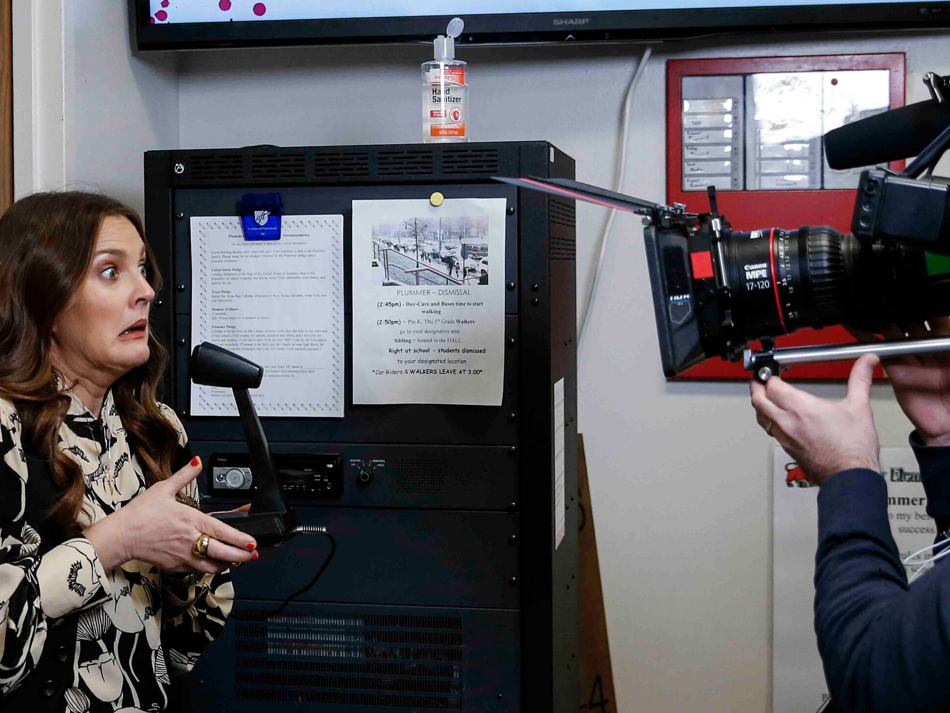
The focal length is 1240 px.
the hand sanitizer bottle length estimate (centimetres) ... 16
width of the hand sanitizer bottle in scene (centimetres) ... 6
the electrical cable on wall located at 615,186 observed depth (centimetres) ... 194
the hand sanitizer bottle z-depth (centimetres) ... 161
